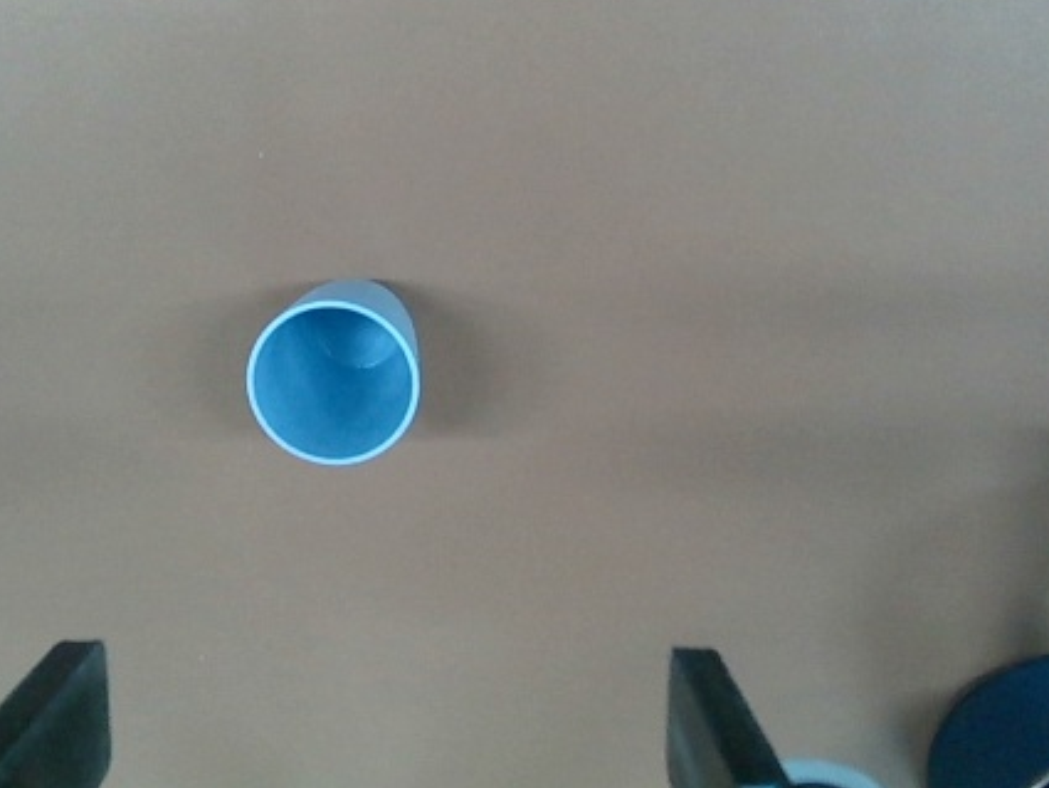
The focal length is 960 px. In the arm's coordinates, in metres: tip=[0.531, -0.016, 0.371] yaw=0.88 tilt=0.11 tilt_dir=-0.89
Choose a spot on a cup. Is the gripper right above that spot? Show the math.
Cup: pixel (336, 366)
Going straight down, the gripper lands at: (449, 277)
Offset right in the image ≈ -0.064 m
Offset up in the image ≈ -0.049 m
Image right, in the arm's axes = (cos(yaw), sin(yaw)) = (cos(0.88), sin(0.88)) = (0.637, 0.771)
Image up, in the arm's axes = (-sin(yaw), cos(yaw)) = (-0.771, 0.637)
Move = offset right × image right + offset up × image up = -0.064 × (0.637, 0.771) + (-0.049) × (-0.771, 0.637) = (-0.003, -0.081) m
New position = tip + move = (0.531, -0.016) + (-0.003, -0.081) = (0.528, -0.097) m
Length of the move = √((-0.003)² + (-0.081)²) = 0.081 m
Lined up (within 0.02 m)? 0.081 ≥ 0.02, so no
